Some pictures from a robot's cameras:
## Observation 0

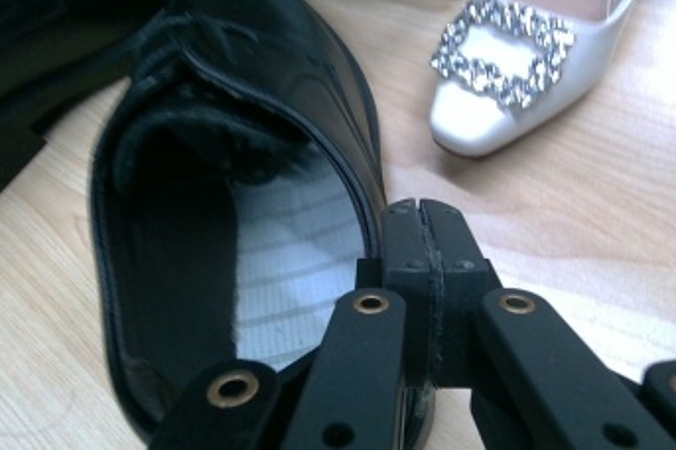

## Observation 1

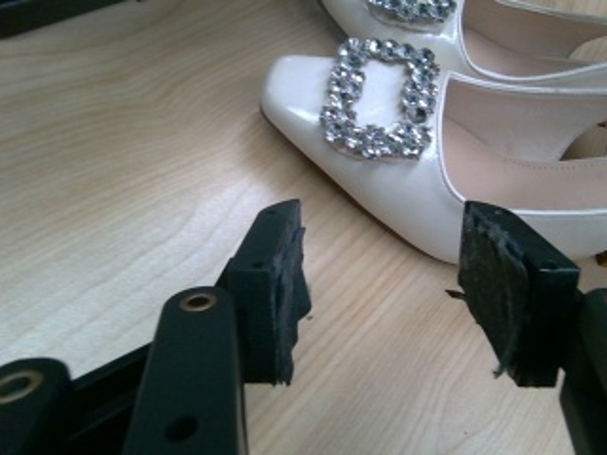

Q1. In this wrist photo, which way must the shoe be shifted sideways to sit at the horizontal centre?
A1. Left.

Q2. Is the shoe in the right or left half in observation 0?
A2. Right.

